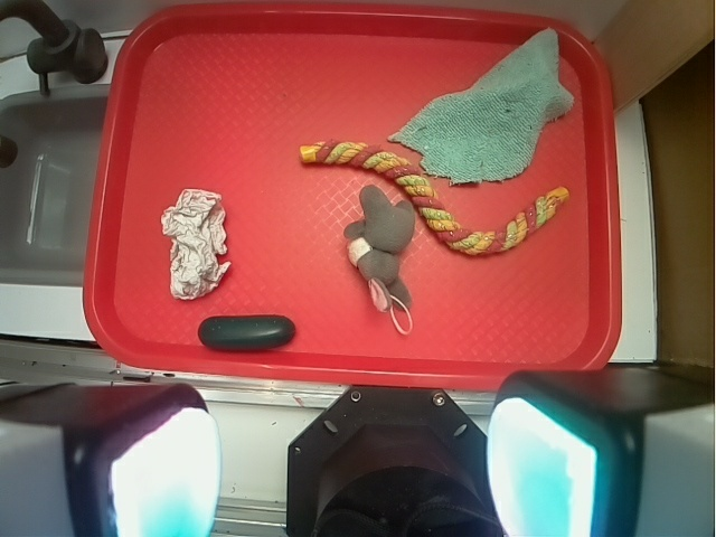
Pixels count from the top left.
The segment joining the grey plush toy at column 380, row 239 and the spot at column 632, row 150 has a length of 23.6 cm.
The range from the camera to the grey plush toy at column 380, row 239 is 25.5 cm.
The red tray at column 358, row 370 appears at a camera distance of 27.0 cm.
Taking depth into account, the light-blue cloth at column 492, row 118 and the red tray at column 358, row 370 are 22.3 cm apart.
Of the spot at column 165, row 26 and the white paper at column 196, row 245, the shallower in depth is the white paper at column 196, row 245.
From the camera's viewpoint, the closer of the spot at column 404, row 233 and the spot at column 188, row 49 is the spot at column 404, row 233.
